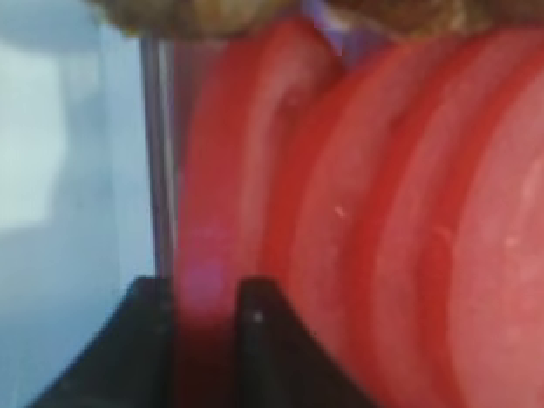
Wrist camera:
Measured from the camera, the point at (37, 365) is 182 millimeters away.
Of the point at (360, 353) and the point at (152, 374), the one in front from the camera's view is the point at (152, 374).
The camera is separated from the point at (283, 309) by 108 millimeters.
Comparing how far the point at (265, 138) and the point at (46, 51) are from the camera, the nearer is the point at (265, 138).
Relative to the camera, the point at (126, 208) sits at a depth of 171 millimeters.
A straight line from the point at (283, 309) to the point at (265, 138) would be 27 millimeters long.
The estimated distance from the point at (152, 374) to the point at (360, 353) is 54 millimeters.
